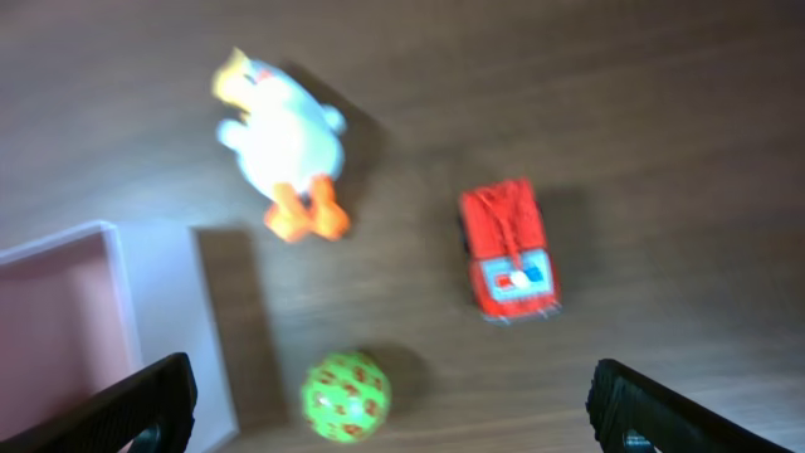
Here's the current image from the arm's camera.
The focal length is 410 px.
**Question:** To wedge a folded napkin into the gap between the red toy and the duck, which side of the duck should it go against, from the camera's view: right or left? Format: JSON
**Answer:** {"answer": "right"}

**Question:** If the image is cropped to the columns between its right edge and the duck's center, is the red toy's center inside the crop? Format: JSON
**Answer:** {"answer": "yes"}

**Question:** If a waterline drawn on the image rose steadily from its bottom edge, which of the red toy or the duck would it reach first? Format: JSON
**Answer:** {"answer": "the red toy"}

